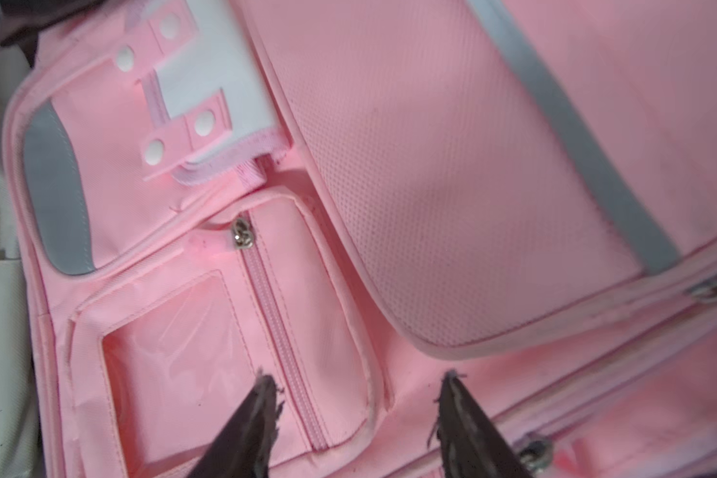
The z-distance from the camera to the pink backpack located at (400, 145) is 13 centimetres.
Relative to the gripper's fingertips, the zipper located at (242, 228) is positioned 5 centimetres left, 1 centimetre up and 7 centimetres forward.
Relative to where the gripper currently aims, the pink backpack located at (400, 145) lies 2 centimetres right and 5 centimetres up.
